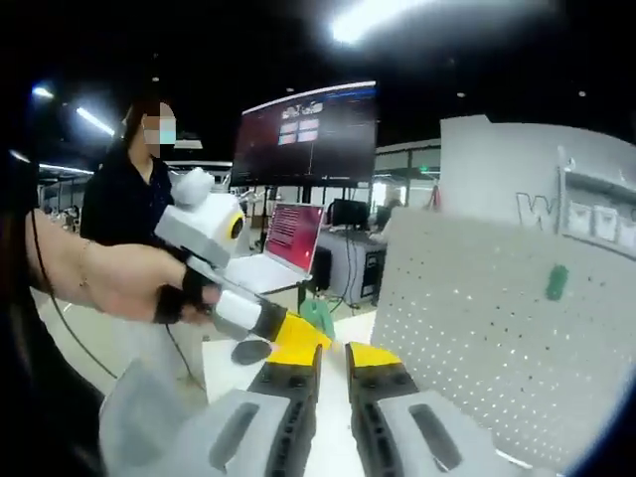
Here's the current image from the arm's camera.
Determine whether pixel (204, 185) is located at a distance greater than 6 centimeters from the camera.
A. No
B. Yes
B
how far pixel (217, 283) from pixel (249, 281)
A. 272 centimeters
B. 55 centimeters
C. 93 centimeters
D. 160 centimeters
B
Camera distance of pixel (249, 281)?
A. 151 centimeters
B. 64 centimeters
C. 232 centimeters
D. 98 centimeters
B
